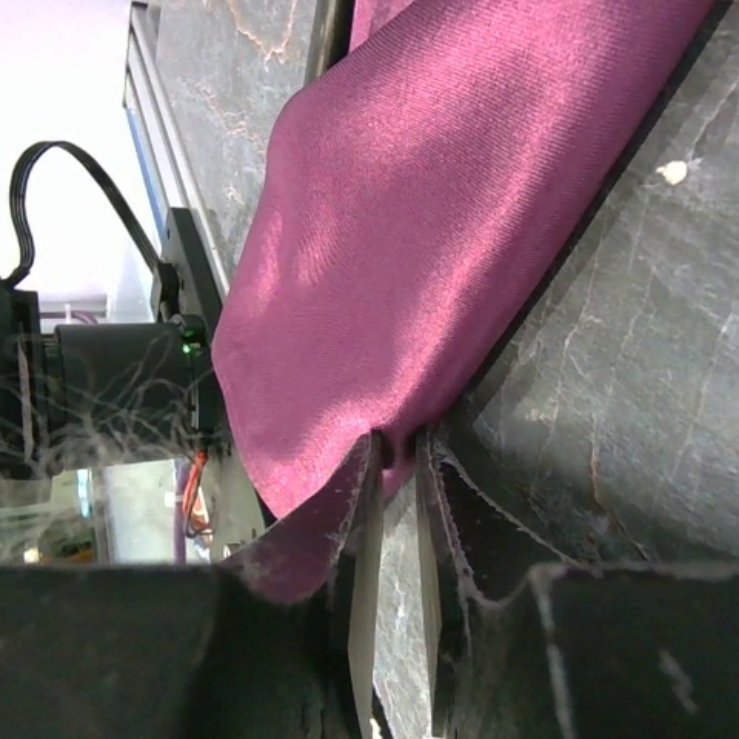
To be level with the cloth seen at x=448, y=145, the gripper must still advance 2.1 centimetres.
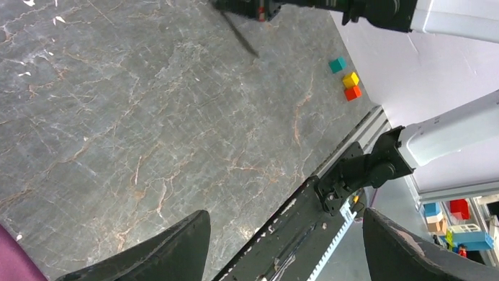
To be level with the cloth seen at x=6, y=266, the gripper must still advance 1.8 centimetres.
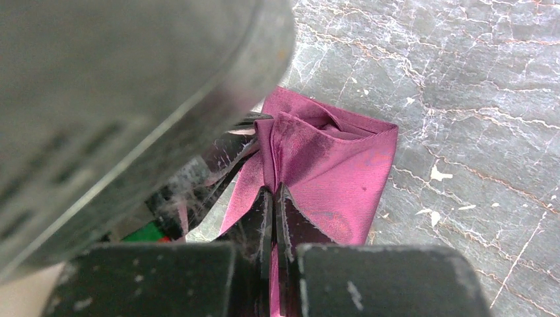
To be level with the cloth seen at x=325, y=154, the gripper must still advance 0.5 centimetres.
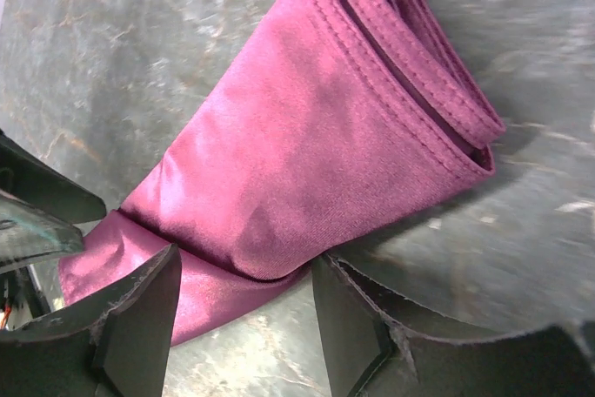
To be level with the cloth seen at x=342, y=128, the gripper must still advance 1.8 centimetres.
